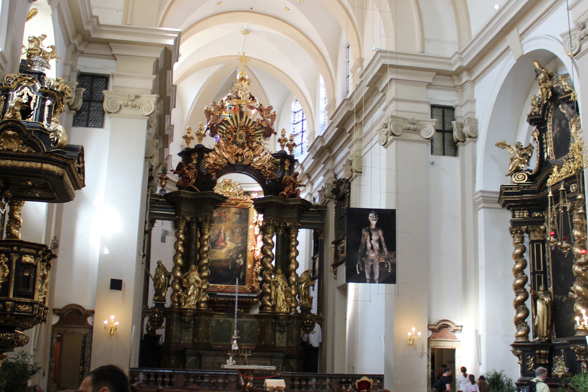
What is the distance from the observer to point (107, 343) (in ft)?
47.9

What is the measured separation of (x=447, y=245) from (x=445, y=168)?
5.90 feet

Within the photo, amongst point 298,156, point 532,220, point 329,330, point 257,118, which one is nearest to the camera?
point 532,220

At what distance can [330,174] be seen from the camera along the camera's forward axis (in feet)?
77.5

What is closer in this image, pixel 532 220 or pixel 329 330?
pixel 532 220

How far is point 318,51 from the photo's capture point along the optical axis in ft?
81.2

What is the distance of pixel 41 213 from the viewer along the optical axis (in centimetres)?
1236

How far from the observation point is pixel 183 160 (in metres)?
22.8

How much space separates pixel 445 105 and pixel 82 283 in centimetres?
894

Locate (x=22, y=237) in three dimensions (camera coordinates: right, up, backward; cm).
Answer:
(-440, -68, -1232)

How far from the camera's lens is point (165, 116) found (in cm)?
2137

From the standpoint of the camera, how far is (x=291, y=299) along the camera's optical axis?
2122 cm

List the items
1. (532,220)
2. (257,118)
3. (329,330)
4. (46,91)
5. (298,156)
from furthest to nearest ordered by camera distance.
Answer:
(298,156)
(257,118)
(329,330)
(532,220)
(46,91)

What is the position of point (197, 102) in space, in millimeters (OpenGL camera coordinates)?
(-3890, 3781, -30331)

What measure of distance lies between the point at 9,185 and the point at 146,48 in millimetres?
7926

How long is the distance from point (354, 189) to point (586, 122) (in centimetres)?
877

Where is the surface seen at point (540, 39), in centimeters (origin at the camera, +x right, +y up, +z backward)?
(458, 291, -1376)

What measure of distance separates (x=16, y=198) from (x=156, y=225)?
18.0 metres

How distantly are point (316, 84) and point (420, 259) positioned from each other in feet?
40.3

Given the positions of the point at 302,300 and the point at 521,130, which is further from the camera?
the point at 302,300

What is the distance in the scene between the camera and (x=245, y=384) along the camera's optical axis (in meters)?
15.1

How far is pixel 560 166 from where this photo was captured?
13.6 meters

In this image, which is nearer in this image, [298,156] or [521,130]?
[521,130]
